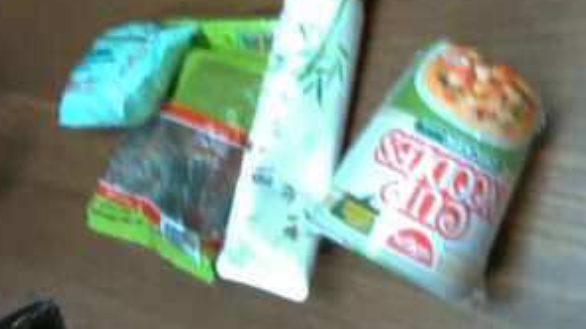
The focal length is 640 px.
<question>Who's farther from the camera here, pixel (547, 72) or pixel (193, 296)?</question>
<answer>pixel (193, 296)</answer>
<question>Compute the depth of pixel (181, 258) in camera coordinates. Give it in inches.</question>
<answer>16.9</answer>
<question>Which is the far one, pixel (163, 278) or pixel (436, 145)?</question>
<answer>pixel (163, 278)</answer>
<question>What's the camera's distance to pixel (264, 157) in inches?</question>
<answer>14.7</answer>
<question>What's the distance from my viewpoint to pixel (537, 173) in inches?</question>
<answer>13.1</answer>
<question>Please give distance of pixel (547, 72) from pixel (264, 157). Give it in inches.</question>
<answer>6.6</answer>
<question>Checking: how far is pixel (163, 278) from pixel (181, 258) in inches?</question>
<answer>2.1</answer>
